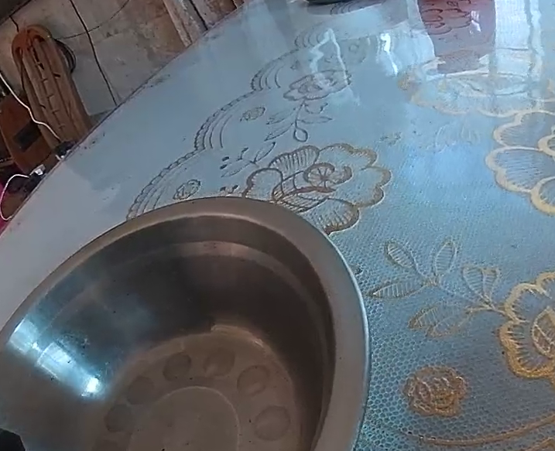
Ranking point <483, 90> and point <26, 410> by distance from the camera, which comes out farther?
Point <483, 90>.
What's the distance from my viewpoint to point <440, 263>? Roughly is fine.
20 cm.
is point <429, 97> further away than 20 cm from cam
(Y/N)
Y.
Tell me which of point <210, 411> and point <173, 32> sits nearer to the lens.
Point <210, 411>.
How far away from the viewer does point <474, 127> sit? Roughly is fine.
27 cm.
